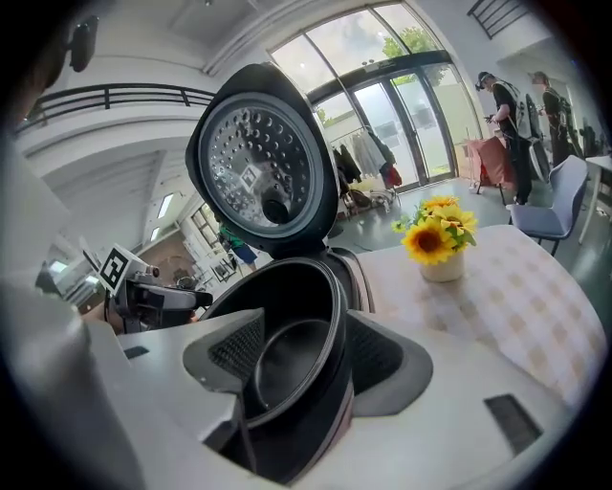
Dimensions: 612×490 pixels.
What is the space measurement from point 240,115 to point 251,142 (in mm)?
36

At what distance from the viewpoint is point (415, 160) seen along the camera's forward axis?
226.8 cm

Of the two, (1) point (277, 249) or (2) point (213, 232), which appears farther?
(2) point (213, 232)

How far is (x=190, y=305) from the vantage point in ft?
0.552

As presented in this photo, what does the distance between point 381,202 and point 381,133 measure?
1.421 m

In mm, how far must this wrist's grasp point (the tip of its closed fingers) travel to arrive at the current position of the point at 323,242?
144

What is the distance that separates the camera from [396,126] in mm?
2078

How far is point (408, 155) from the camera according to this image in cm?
227.3

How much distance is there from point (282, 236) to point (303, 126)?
169 mm

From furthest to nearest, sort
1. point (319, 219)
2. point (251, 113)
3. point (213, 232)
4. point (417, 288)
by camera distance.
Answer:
point (213, 232)
point (417, 288)
point (319, 219)
point (251, 113)

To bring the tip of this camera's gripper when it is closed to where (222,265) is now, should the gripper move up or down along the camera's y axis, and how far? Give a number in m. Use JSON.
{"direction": "down", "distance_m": 0.679}

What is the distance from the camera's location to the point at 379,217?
2.262 metres

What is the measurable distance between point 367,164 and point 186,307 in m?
2.807

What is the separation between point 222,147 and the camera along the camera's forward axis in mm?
192

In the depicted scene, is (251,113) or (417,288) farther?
(417,288)

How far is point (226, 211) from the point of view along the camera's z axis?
0.886 ft

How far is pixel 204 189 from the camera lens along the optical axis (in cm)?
24.2

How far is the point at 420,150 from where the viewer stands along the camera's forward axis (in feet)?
7.015

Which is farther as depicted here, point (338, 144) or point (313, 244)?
point (338, 144)

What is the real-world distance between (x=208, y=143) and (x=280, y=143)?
0.445ft

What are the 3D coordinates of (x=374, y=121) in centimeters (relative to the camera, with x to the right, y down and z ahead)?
(132.6, -233.9, 215.5)

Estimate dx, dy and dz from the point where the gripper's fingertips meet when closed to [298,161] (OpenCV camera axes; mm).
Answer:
(-2, -159, 68)

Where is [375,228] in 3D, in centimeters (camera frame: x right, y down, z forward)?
(104.6, -20.7, 204.6)

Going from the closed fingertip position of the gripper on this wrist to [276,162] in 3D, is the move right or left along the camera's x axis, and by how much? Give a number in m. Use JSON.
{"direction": "left", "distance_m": 0.034}

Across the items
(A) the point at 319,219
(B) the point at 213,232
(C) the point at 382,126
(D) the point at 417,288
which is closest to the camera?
(A) the point at 319,219

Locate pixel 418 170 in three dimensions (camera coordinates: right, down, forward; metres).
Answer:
(2.306, -1.458, 2.343)

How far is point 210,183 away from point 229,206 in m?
0.059
